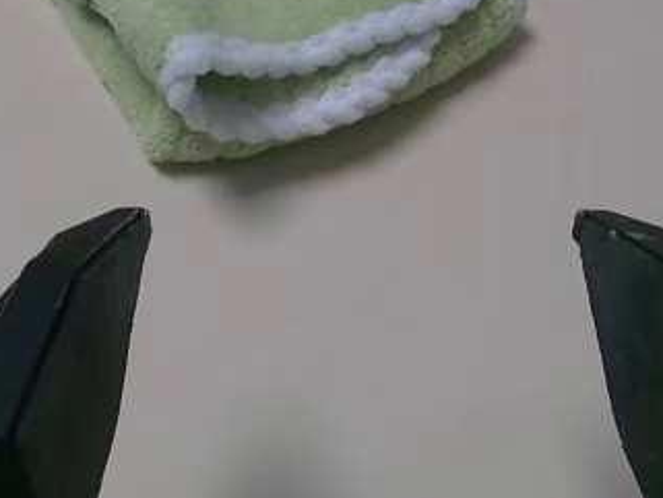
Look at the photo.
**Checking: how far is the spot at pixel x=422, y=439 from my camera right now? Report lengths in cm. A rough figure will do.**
18

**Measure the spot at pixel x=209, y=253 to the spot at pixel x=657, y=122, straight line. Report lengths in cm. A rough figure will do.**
14

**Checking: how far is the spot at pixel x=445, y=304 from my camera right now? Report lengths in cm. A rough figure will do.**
19

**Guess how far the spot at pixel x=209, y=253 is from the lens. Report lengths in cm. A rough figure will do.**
20

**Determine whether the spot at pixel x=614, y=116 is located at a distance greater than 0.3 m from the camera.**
No

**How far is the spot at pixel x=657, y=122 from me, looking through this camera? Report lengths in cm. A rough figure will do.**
24

